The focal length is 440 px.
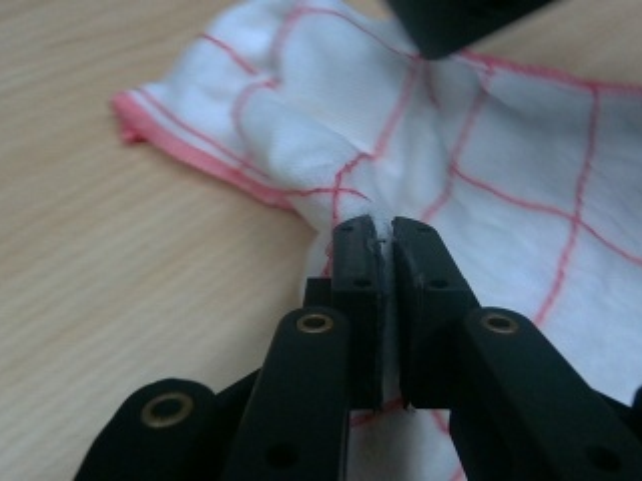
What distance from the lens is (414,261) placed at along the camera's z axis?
0.084 meters

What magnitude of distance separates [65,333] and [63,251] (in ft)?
0.105

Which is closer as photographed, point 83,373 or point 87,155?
point 83,373

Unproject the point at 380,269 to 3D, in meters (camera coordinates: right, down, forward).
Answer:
(0.012, 0.006, 0.090)

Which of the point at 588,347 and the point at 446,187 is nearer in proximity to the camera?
the point at 588,347

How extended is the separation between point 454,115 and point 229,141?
92mm

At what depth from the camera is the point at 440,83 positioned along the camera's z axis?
0.184m

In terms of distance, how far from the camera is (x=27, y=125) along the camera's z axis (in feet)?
0.627

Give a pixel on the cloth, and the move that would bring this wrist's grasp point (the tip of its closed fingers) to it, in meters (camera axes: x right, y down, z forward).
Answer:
(518, 181), offset (0.060, -0.030, 0.048)

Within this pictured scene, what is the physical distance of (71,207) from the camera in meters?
0.167

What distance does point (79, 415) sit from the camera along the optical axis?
0.417 feet

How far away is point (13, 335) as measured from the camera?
14.1cm

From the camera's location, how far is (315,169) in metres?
0.143

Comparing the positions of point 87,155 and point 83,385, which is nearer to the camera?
point 83,385

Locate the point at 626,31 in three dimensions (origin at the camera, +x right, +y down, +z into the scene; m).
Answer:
(0.157, -0.108, 0.215)

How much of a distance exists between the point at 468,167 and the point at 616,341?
3.06 inches

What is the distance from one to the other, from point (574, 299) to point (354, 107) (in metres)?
0.107

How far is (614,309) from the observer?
0.449 ft
